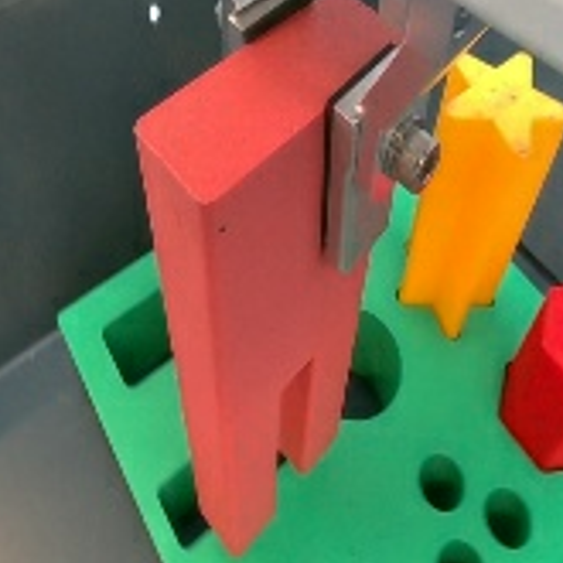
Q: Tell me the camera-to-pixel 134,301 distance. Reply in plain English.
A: From the viewpoint of this photo, pixel 134,301 is 29.3 centimetres away.
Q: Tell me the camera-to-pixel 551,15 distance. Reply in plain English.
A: From the viewpoint of this photo, pixel 551,15 is 6.8 centimetres away.
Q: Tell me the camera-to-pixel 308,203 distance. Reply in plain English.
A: From the viewpoint of this photo, pixel 308,203 is 12.8 centimetres away.
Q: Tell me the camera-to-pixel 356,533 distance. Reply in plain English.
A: From the viewpoint of this photo, pixel 356,533 is 23.7 centimetres away.
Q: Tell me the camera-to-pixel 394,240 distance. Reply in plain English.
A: From the viewpoint of this photo, pixel 394,240 is 31.9 centimetres away.
